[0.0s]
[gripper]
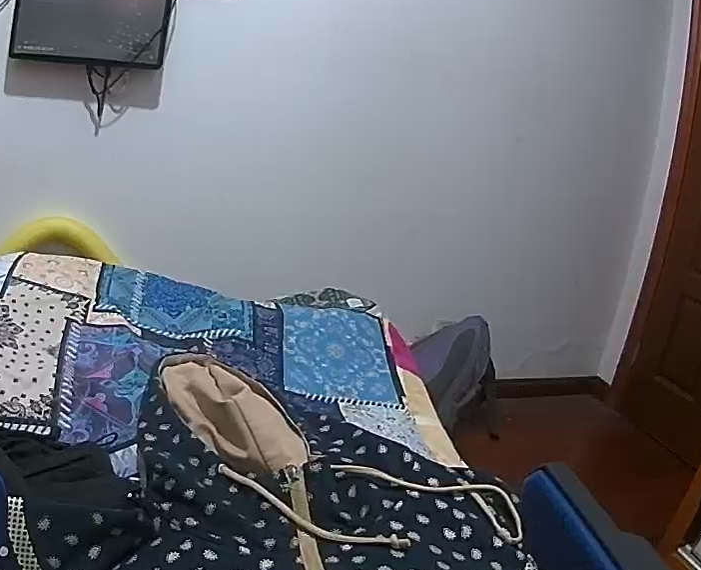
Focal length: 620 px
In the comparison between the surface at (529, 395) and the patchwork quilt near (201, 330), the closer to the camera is the patchwork quilt near (201, 330).
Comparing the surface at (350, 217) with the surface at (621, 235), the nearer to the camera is the surface at (350, 217).
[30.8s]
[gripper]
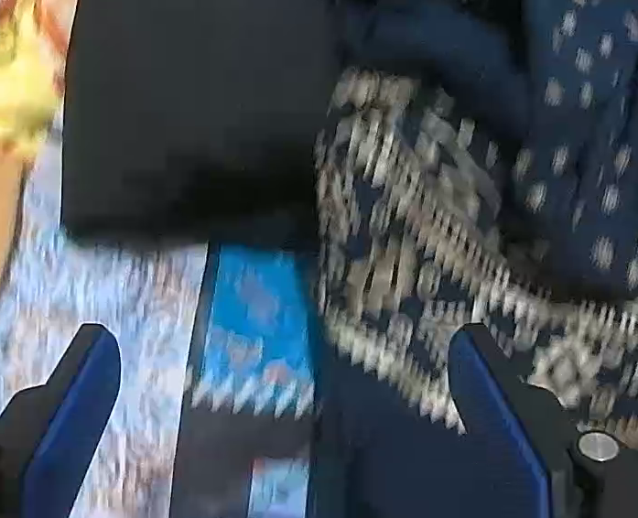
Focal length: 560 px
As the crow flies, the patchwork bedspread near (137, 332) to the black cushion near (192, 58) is 14 cm.
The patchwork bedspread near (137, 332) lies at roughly 27 cm from the camera.
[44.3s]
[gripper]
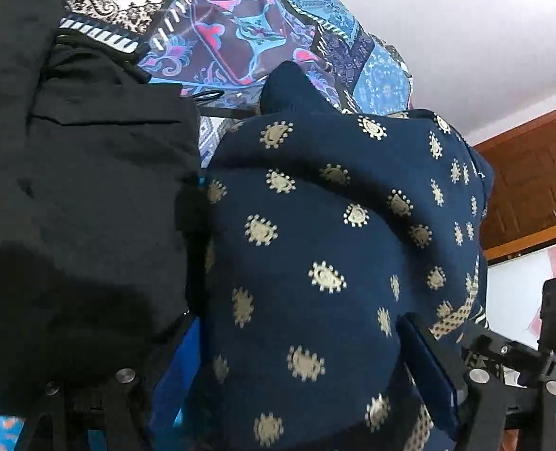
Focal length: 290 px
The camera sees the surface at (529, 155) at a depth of 138 cm.
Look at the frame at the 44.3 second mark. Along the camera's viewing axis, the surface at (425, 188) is 10 cm out.
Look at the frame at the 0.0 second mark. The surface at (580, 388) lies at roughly 244 cm from the camera.
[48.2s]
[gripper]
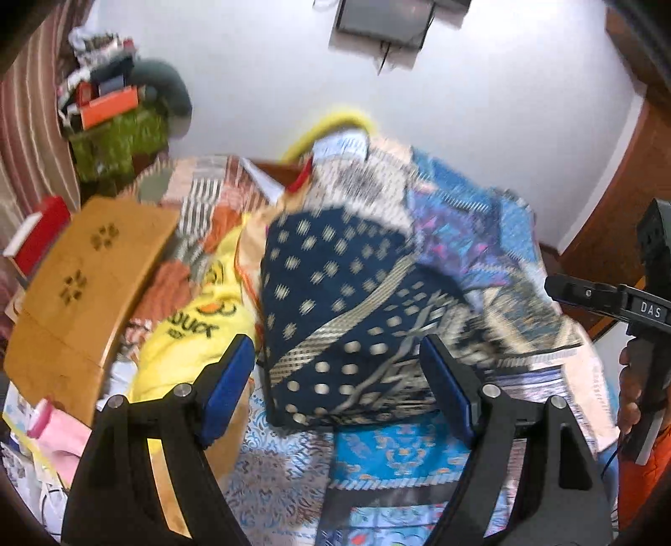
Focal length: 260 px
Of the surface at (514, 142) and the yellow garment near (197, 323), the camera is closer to the yellow garment near (197, 323).
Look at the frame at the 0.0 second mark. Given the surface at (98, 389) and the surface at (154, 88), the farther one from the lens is the surface at (154, 88).
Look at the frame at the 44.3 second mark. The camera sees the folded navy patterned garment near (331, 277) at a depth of 9 cm.
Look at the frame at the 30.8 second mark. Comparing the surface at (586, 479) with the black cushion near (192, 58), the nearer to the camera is the surface at (586, 479).
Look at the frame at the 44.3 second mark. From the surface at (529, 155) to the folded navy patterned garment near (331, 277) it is 218 cm.
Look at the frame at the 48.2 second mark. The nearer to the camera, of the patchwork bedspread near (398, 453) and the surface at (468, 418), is the surface at (468, 418).
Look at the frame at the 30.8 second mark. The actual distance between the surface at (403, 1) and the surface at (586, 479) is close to 23 cm.
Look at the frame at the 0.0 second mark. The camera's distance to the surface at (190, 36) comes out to 147 cm.
